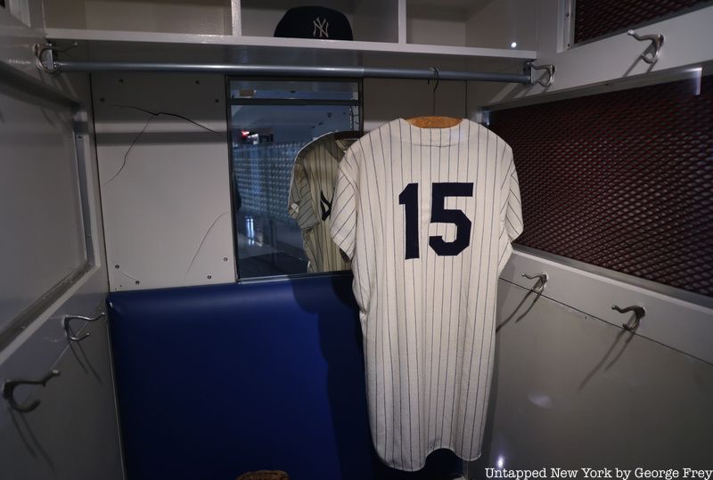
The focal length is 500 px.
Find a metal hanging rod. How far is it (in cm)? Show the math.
Position in the image: (288, 69)
Endpoints: (42, 62), (530, 77)
Size in pixels = sqrt((530 - 42)^2 + (77 - 62)^2) = 488 px
Real size ≈ 107.0 cm
Depth = focal length * real size / size in pixels = 500 * 107.0 / 488 = 109.6 cm
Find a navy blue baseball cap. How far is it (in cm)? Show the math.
Position in the image: (314, 24)
Endpoints: (279, 22), (350, 26)
Size in pixels = sqrt((350 - 279)^2 + (26 - 22)^2) = 71 px
Real size ≈ 17.0 cm
Depth = focal length * real size / size in pixels = 500 * 17.0 / 71 = 119.7 cm
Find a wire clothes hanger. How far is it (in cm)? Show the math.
Position in the image: (433, 117)
Endpoints: (433, 127), (436, 68)
Size in pixels = sqrt((436 - 433)^2 + (127 - 68)^2) = 59 px
Real size ≈ 13.6 cm
Depth = focal length * real size / size in pixels = 500 * 13.6 / 59 = 115.3 cm
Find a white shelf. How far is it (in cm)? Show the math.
Position in the image: (256, 46)
Endpoints: (49, 39), (534, 57)
Size in pixels = sqrt((534 - 49)^2 + (57 - 39)^2) = 485 px
Real size ≈ 108.6 cm
Depth = focal length * real size / size in pixels = 500 * 108.6 / 485 = 112.0 cm
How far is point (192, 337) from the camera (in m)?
1.353
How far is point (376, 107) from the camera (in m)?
1.540
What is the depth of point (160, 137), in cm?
137.7
